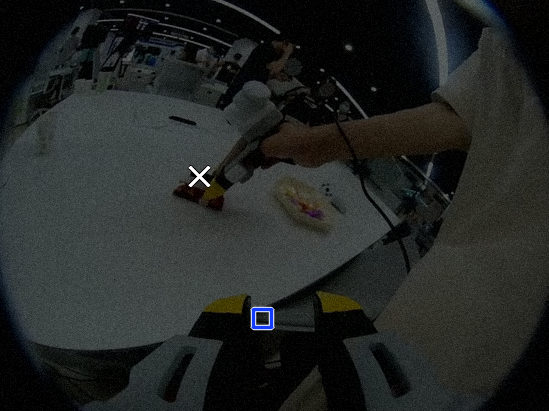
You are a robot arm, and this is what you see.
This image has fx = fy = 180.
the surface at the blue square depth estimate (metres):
0.211
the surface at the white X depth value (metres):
0.296
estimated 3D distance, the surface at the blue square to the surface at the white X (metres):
0.250
